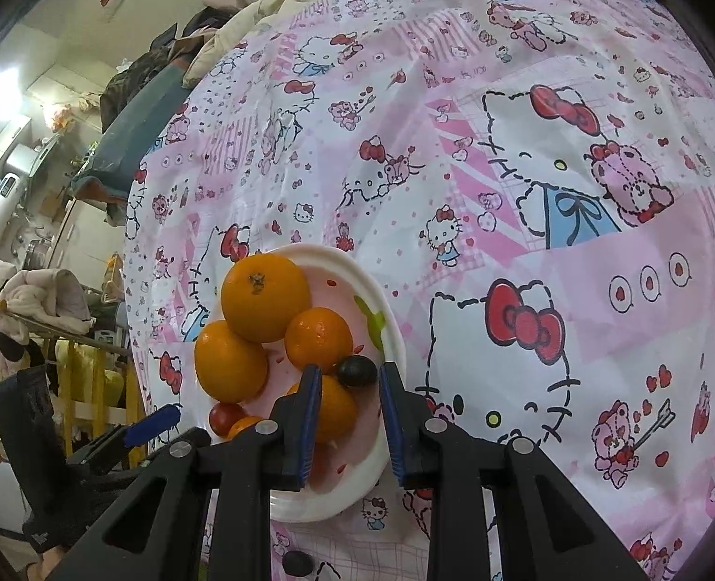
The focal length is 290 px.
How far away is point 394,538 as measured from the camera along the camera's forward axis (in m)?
0.124

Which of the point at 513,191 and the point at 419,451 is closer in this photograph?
the point at 419,451

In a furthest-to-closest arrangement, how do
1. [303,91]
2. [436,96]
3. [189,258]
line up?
[189,258] > [303,91] > [436,96]

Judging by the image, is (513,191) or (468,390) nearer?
(468,390)

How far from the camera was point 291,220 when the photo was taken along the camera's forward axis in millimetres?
233

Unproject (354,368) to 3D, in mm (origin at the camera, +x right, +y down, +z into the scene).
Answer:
(-2, 42, 155)

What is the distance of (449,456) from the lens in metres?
0.061

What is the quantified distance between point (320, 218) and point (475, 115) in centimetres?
14.7

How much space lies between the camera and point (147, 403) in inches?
10.50

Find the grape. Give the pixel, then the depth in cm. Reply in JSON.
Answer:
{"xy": [357, 370], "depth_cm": 15.4}

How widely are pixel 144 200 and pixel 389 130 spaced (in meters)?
0.385

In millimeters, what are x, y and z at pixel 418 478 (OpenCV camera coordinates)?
(16, 47, 61)

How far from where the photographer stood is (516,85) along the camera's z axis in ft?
0.512

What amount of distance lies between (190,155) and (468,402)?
47.1 centimetres

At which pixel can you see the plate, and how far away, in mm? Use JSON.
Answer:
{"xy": [393, 334], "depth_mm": 145}

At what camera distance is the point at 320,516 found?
12.8cm

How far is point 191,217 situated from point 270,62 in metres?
0.276

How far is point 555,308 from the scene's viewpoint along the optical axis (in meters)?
0.117

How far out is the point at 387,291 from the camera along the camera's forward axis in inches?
7.02
